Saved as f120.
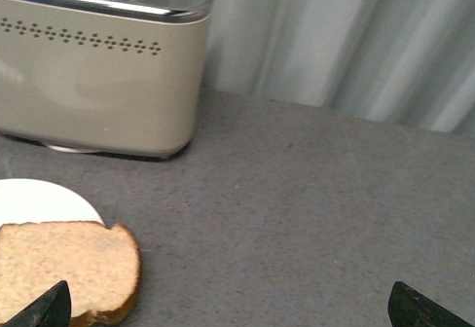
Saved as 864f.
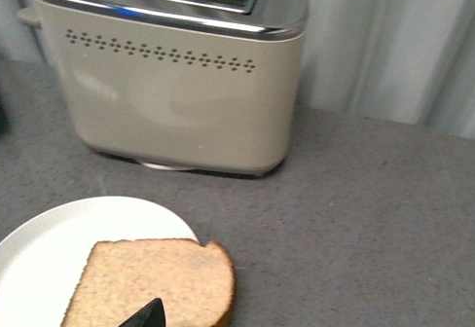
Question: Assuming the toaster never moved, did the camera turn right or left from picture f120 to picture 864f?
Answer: left

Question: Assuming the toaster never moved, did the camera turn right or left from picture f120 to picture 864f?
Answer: left

